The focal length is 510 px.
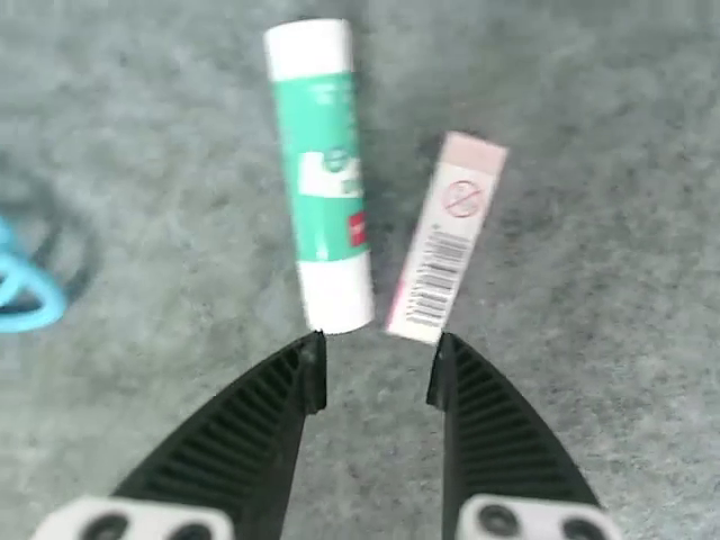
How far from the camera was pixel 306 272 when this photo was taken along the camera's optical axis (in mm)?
146

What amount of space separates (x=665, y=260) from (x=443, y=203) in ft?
0.24

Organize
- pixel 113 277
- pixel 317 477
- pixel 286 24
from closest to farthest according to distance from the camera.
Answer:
pixel 286 24 < pixel 113 277 < pixel 317 477

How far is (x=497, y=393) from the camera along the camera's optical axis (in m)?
0.11

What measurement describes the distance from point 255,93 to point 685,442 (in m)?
0.19

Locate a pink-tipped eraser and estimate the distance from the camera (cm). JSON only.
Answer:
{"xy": [444, 242], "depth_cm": 14.7}

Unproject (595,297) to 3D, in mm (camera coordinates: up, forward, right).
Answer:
(-9, 163, 72)

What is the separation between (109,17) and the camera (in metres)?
0.14

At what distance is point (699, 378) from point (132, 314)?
0.19 meters

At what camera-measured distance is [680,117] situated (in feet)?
0.48

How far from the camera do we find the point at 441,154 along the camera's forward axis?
0.15m

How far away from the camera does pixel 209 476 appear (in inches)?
3.35

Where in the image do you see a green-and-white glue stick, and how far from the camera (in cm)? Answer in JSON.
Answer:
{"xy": [323, 181], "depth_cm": 13.5}

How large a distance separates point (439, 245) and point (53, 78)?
0.12 meters

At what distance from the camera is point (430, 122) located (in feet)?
0.48

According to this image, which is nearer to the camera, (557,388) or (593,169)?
(593,169)

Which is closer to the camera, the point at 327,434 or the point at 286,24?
the point at 286,24

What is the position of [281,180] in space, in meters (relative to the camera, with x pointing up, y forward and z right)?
(0.027, 0.152, -0.027)

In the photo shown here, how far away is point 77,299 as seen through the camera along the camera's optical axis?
0.539 feet
